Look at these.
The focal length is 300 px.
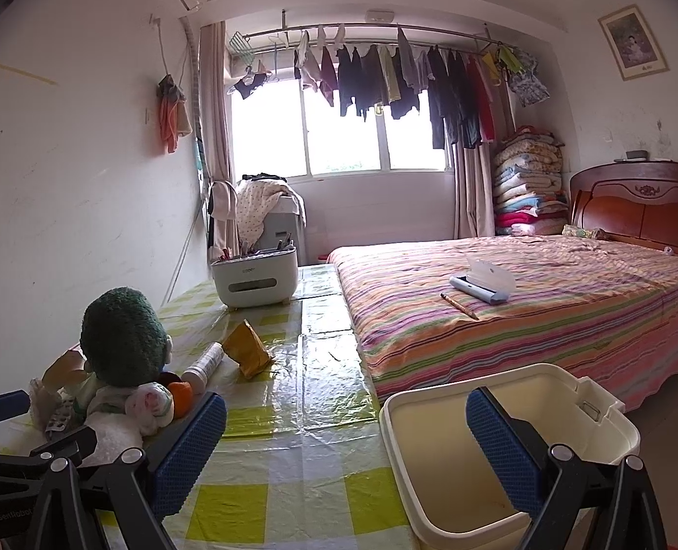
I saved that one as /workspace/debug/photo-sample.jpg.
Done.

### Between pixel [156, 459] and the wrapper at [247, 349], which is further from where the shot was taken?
Farther: the wrapper at [247, 349]

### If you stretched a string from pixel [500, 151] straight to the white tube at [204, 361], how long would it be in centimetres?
~325.1 centimeters

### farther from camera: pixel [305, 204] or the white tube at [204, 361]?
Pixel [305, 204] is farther.

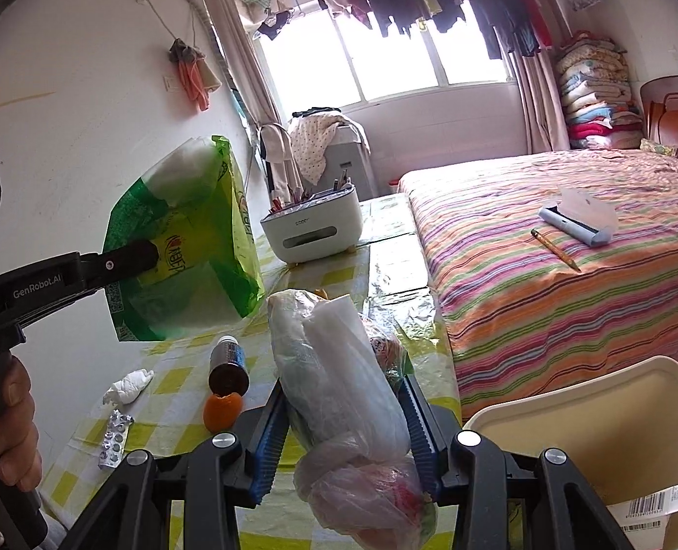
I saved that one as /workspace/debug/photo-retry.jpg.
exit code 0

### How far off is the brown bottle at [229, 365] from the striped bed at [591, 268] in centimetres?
Just about 44.5 centimeters.

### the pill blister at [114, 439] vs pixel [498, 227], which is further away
Pixel [498, 227] is further away.

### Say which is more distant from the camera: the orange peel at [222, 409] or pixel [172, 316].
That's the orange peel at [222, 409].

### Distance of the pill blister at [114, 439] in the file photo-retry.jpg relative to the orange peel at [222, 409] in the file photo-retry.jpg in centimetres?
approx 18.3 centimeters

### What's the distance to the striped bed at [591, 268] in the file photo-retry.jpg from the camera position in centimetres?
It's about 28.6 centimeters away.

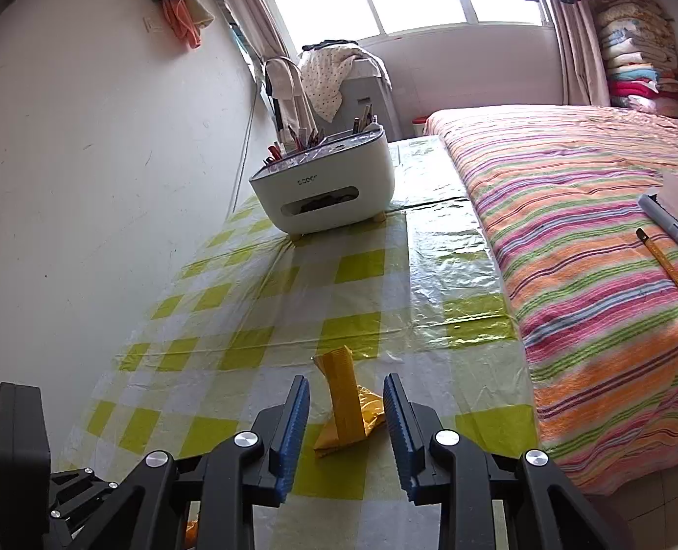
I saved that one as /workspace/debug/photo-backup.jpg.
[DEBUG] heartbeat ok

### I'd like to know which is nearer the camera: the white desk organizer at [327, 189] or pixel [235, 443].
It's pixel [235, 443].

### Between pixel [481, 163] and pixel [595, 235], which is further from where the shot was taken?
That would be pixel [481, 163].

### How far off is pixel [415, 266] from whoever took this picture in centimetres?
Roughly 31.2 centimeters.

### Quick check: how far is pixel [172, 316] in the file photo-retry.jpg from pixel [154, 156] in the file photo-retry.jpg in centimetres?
Approximately 105.0 centimeters.

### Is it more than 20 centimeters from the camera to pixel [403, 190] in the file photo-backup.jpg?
yep

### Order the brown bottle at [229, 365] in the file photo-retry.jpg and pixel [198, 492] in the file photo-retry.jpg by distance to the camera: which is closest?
Pixel [198, 492] in the file photo-retry.jpg.

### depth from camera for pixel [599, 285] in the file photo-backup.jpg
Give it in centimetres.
I'd estimate 19.5 centimeters.

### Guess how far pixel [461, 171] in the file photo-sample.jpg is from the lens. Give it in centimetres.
Roughly 276.2 centimeters.

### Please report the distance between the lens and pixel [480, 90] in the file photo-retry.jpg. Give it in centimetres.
The camera is 218.8 centimeters from pixel [480, 90] in the file photo-retry.jpg.

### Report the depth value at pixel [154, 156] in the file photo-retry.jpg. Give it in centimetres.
89.4 centimeters or so.

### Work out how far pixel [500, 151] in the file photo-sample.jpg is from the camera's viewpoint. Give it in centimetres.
It's roughly 263.0 centimeters from the lens.

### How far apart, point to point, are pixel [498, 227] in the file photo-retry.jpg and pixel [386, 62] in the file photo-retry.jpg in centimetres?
approx 261.6 centimeters

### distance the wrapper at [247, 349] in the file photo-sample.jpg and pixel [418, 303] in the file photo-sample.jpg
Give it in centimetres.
Roughly 33.6 centimeters in a straight line.

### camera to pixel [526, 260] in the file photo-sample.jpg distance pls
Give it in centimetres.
It's 91.3 centimeters away.

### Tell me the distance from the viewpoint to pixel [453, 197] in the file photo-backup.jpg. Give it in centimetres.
41.9 centimeters.

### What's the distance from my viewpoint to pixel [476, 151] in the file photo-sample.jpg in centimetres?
264.5 centimeters from the camera.

